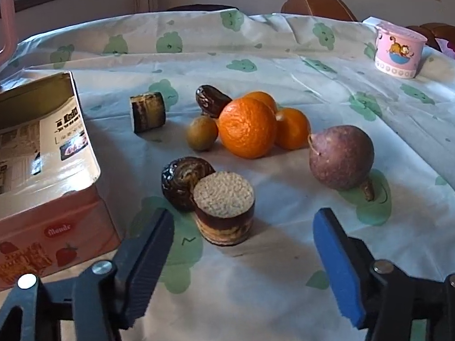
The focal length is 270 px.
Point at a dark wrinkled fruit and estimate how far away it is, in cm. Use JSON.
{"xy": [182, 175], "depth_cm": 16.4}
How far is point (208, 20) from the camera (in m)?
0.44
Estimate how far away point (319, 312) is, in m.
0.11
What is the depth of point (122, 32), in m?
0.40
